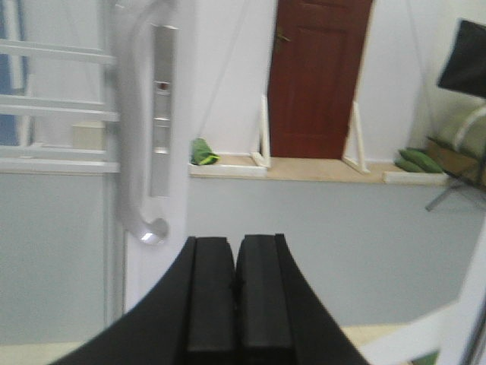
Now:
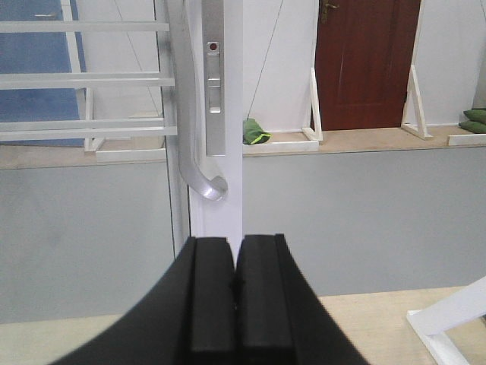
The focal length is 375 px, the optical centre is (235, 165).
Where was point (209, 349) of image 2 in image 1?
on the gripper
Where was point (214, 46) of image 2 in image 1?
[164, 85]
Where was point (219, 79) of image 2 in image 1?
[168, 119]
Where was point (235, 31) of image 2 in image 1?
[187, 73]
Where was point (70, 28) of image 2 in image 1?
[5, 49]
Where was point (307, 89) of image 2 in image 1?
[257, 115]
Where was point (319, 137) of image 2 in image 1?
[266, 163]
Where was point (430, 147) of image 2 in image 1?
[368, 181]
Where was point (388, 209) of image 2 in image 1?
[326, 240]
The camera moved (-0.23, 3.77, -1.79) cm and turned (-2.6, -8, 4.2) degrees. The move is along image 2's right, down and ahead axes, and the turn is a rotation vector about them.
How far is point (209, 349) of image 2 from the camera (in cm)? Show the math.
Same point in image 1: it moves with the camera, so can't triangulate
Estimated depth ≈ 7.2 cm
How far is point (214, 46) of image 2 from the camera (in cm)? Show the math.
Same point in image 1: (164, 85)
Lens distortion: small
Without the rotation = (164, 85) rotated by (2.6, 8, -4.2) degrees = (210, 72)
Parallax in y = 72 − 46 = 26 px
Pixels from centre = 72 − 165 = -93 px
Depth = (focal length × move down − pixels from centre × move ahead) ÷ parallax = (375 × 3.77 − (-93) × (-1.79)) ÷ 26 = (1413.75 − 166.47) ÷ 26 = 1247.28 ÷ 26 = 48.0 cm
